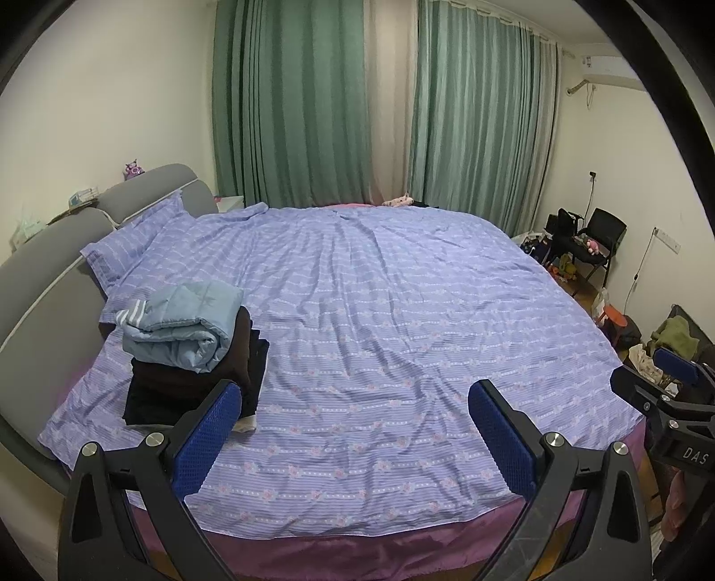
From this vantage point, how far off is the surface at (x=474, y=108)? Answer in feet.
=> 6.1
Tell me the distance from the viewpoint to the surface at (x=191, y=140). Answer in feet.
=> 5.5
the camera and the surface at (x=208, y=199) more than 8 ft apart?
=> No
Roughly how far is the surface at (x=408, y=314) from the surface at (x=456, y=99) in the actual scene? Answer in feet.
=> 7.2
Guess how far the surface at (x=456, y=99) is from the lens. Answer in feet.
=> 5.9
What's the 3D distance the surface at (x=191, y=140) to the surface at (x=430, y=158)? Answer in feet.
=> 6.8
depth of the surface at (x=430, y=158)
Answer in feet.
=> 7.0
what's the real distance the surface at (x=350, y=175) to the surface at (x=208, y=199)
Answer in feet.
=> 4.2
